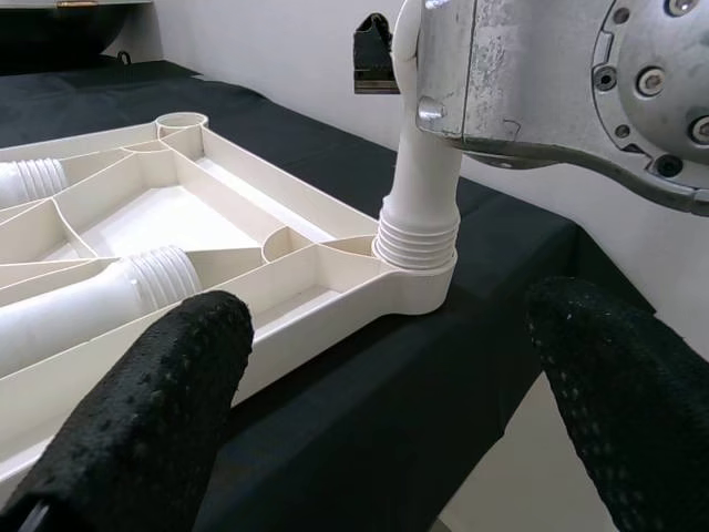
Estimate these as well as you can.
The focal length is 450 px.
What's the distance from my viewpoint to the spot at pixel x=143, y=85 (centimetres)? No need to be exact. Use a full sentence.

The spot at pixel x=143, y=85 lies at roughly 83 centimetres from the camera.

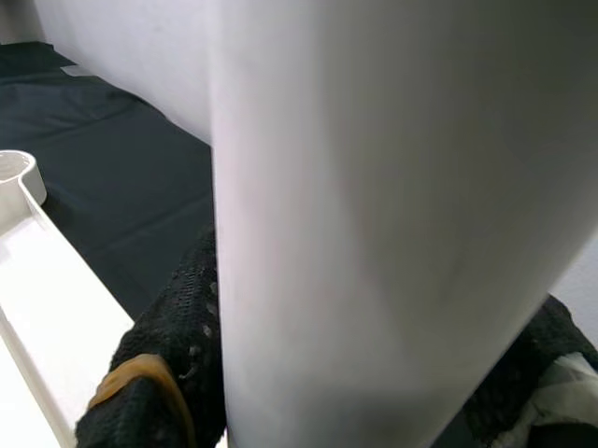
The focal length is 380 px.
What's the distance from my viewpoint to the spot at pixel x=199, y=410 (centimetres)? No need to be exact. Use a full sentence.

The spot at pixel x=199, y=410 lies at roughly 6 centimetres from the camera.

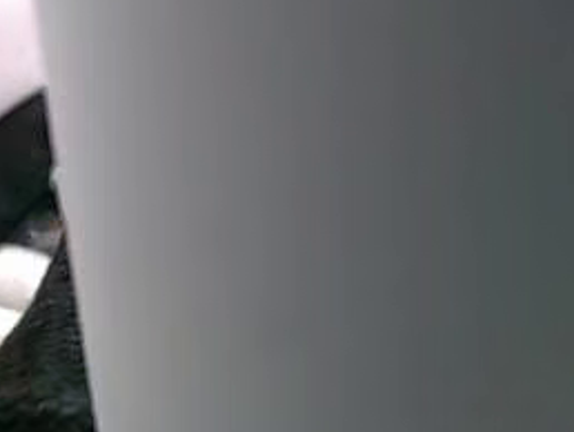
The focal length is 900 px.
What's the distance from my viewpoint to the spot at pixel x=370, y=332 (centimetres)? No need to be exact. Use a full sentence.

The spot at pixel x=370, y=332 lies at roughly 5 centimetres from the camera.

